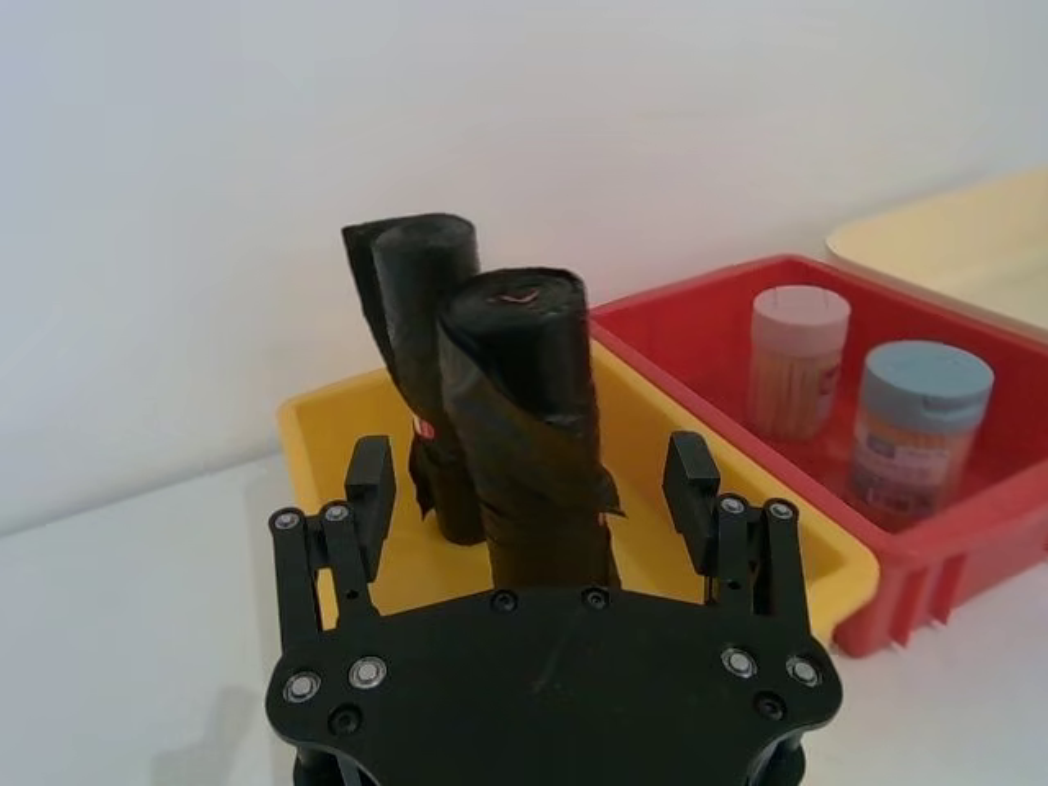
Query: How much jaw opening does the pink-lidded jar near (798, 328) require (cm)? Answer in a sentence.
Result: The pink-lidded jar near (798, 328) measures 4.6cm across.
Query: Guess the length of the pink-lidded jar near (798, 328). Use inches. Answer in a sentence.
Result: The overall length of the pink-lidded jar near (798, 328) works out to 3.5in.
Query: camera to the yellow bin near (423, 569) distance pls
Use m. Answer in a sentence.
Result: From where the picture was taken, the yellow bin near (423, 569) is about 0.316m away.
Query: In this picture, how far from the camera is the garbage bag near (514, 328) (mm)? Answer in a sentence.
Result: The estimated depth of the garbage bag near (514, 328) from the camera is 180mm.
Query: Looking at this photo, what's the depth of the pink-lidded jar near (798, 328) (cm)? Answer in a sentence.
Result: The distance from the camera to the pink-lidded jar near (798, 328) is 34.1cm.
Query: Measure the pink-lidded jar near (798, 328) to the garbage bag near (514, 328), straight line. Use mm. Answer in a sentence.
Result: The pink-lidded jar near (798, 328) and the garbage bag near (514, 328) sit about 219mm from each other.
